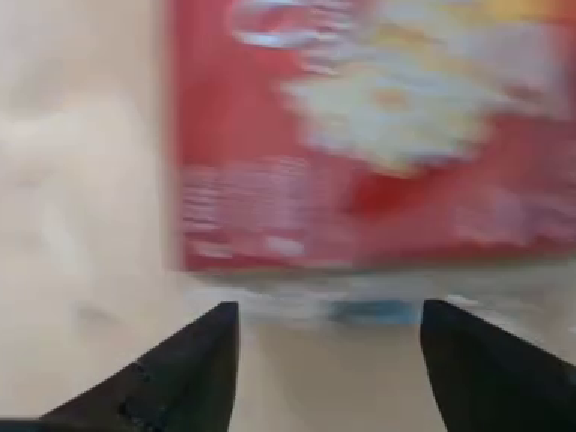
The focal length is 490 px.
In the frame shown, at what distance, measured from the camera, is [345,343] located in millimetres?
120

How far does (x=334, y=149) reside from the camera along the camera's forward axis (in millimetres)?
113

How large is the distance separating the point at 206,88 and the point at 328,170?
3.9 cm

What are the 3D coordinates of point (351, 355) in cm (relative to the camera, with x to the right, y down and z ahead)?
(1.6, 3.5, 12.0)

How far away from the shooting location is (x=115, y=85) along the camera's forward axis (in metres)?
0.15

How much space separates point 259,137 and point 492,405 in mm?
76

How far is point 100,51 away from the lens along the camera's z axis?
14.9 centimetres

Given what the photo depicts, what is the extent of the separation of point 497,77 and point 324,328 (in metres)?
0.07

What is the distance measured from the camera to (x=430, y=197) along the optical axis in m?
0.11

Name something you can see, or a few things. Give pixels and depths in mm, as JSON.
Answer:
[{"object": "bag", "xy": [402, 113], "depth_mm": 110}]

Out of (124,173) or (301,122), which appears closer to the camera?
(301,122)

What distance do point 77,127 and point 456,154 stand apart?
11.0cm

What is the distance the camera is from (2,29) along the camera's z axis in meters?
0.16

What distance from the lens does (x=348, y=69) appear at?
0.375 ft

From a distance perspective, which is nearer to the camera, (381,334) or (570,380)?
(570,380)

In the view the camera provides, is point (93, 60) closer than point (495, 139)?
No

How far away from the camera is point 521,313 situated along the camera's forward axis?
111 mm

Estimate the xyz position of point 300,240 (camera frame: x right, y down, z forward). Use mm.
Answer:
(3, 6, 112)
